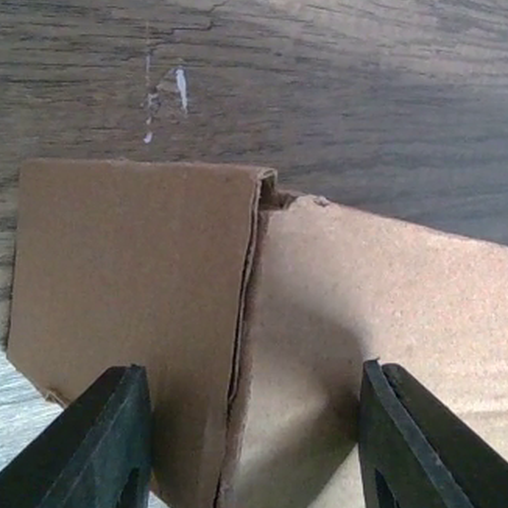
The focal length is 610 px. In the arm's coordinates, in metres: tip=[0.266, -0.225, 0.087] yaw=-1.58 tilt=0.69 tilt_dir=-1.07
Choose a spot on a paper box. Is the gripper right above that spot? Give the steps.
Paper box: pixel (253, 293)
Spot straight below the gripper: (254, 400)
Gap right in the picture ≈ -0.007 m
Gap up in the picture ≈ 0.021 m
Picture right, in the arm's axes = (cos(yaw), sin(yaw)) = (cos(-1.58), sin(-1.58)) = (-0.009, -1.000)
Picture up, in the arm's axes = (-sin(yaw), cos(yaw)) = (1.000, -0.009)
Move = gap right · picture right + gap up · picture up = -0.007 · (-0.009, -1.000) + 0.021 · (1.000, -0.009) = (0.021, 0.007) m
Target = tip + move = (0.266, -0.225) + (0.021, 0.007) = (0.287, -0.218) m
Length of the move = √(0.021² + 0.007²) = 0.022 m
Lined up (within 0.02 m)? 0.022 ≥ 0.02, so no
